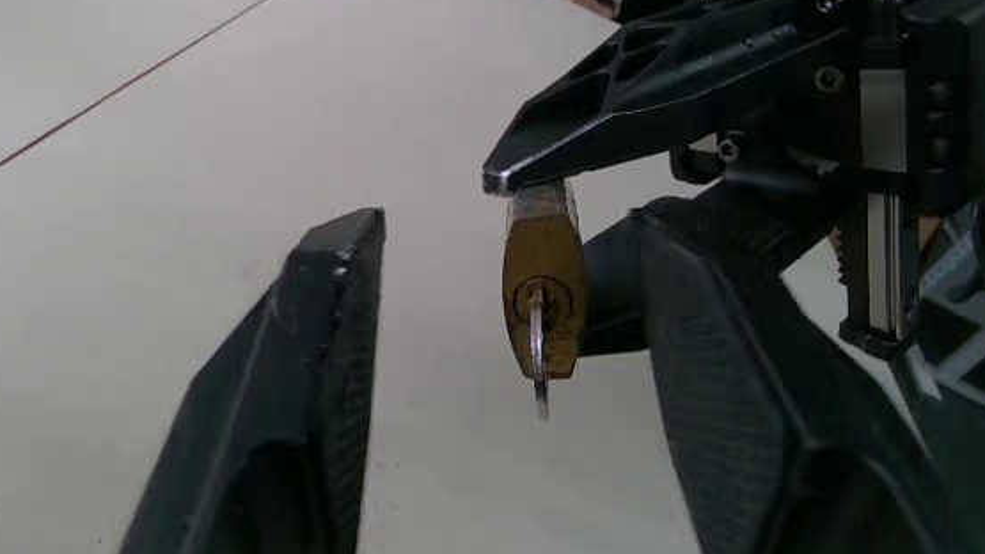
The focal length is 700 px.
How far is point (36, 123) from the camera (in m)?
0.27
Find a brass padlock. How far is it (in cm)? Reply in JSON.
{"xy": [543, 277], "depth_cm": 10.5}
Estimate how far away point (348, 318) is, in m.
0.08
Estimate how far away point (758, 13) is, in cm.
12.3
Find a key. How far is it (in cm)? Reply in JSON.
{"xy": [535, 354], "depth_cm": 10.7}
